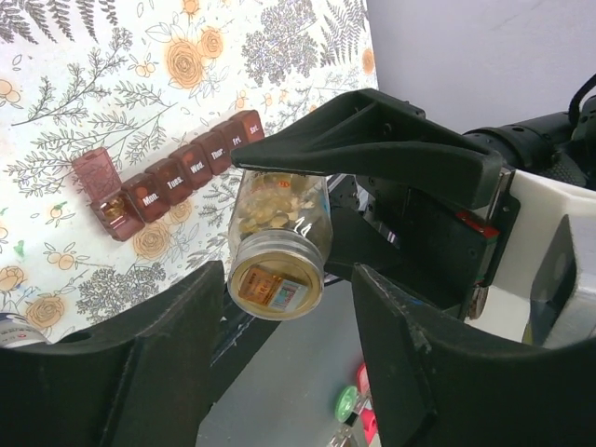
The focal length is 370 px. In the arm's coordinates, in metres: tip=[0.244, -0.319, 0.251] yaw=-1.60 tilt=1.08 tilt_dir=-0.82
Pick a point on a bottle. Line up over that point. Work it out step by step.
Bottle: pixel (280, 235)
Spot straight below the gripper: (287, 271)
Offset right in the image ≈ 0.000 m
Offset up in the image ≈ 0.015 m
Image right, in the arm's axes = (cos(yaw), sin(yaw)) = (cos(-1.60), sin(-1.60)) = (-0.029, -1.000)
Image up, in the arm's axes = (-sin(yaw), cos(yaw)) = (1.000, -0.029)
Move = offset right × image right + offset up × image up = 0.000 × (-0.029, -1.000) + 0.015 × (1.000, -0.029) = (0.015, 0.000) m
New position = tip + move = (0.244, -0.319) + (0.015, 0.000) = (0.259, -0.319) m
Distance to move = √(0.015² + 0.000²) = 0.015 m
Already lined up (within 0.02 m)? 0.015 < 0.02, so yes
